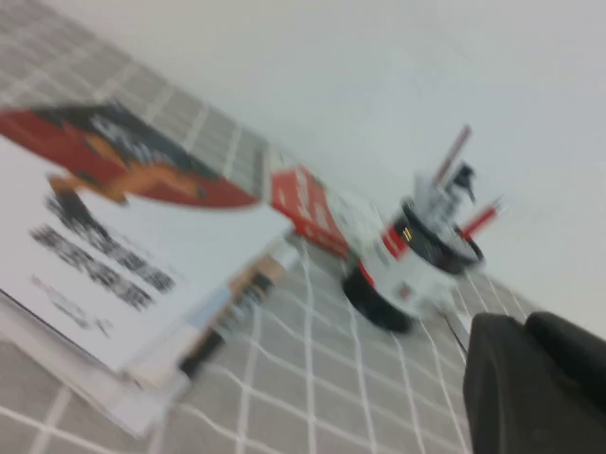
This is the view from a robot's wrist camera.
| camera range to the spot at (14, 128) (inches) | 15.8 |
| the spot at (371, 292) behind the spot at (526, 347) (depth) (inches) | 16.2 |
| sensor-to-spot at (318, 393) distance (inches) | 15.2 |
| the spot at (489, 199) vs the spot at (428, 333) closest | spot at (428, 333) |
| d(the spot at (526, 347), the spot at (507, 374)) (inches) | 0.5 |
| d(the spot at (489, 199), the spot at (371, 292)) (inches) | 15.1 |
| the spot at (507, 374) depth value (inches) | 3.3 |
